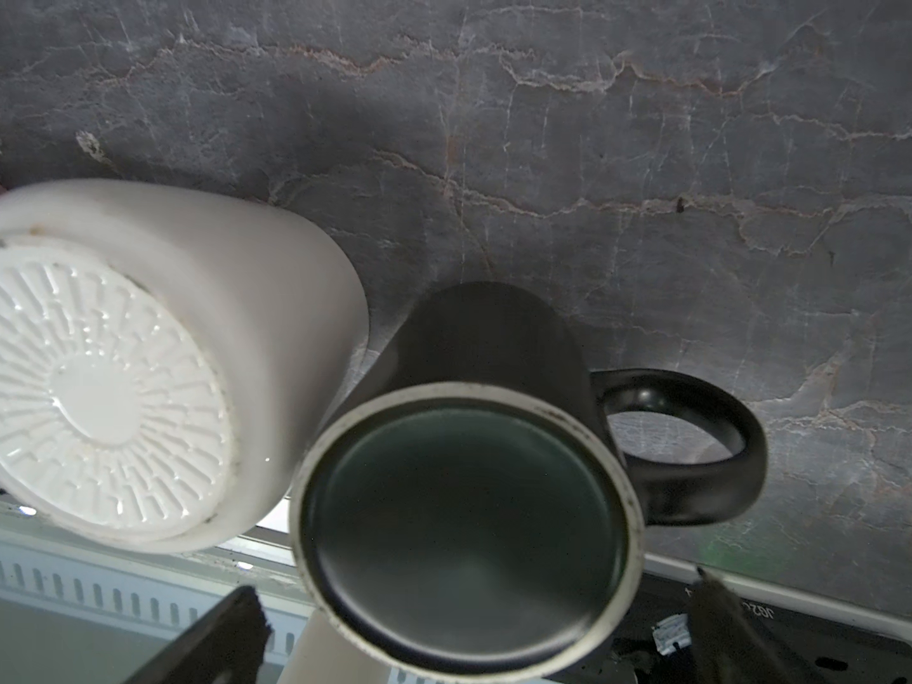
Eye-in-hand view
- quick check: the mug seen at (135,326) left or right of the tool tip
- Left.
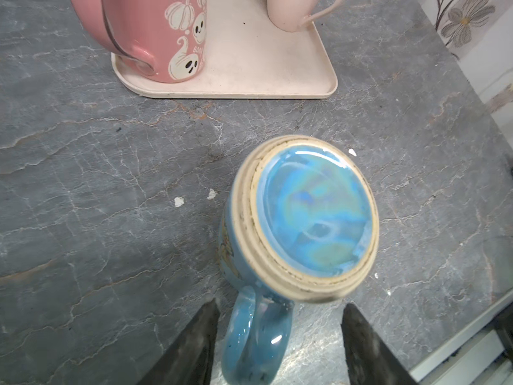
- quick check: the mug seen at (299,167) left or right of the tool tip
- Right.
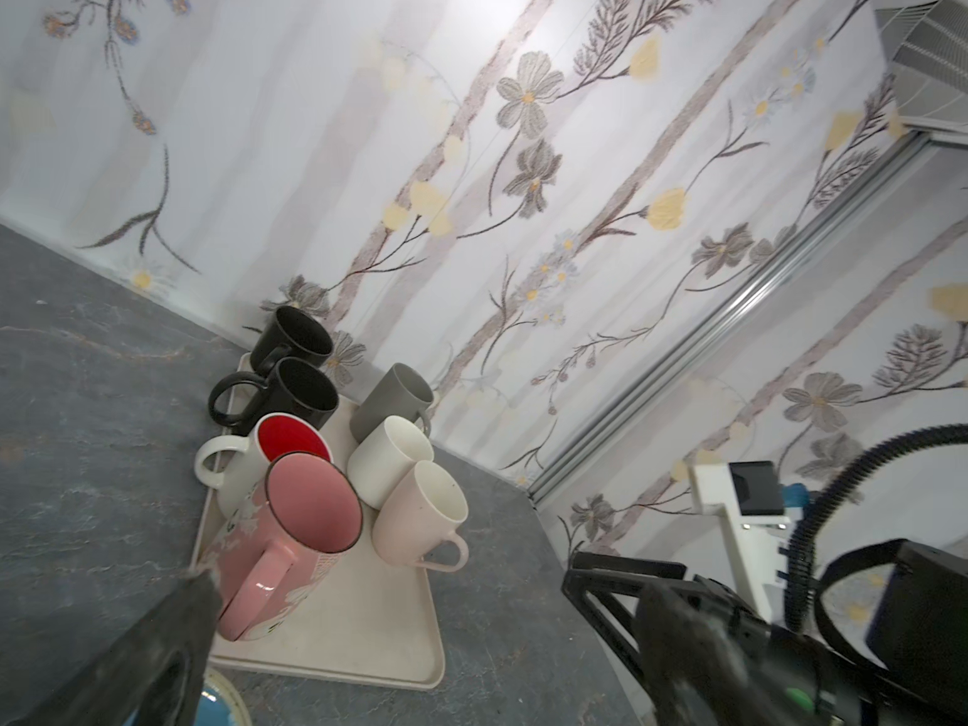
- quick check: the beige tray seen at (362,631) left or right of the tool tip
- Left.
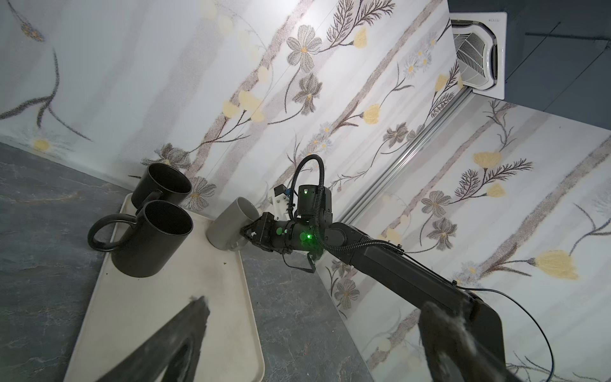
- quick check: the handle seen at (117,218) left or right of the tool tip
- Left.
